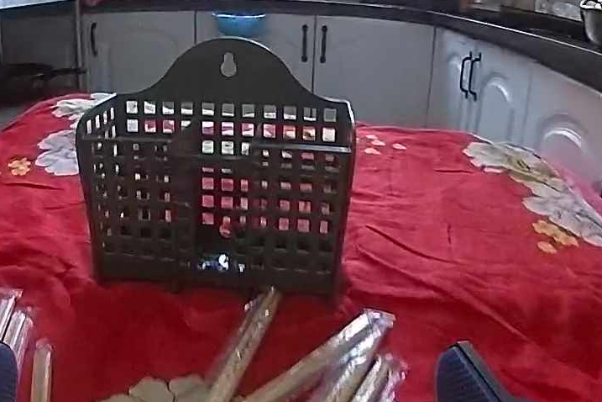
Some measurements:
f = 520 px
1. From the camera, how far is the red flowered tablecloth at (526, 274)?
13.1 inches or so.
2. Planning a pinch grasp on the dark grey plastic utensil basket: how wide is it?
Just about 6.9 inches.
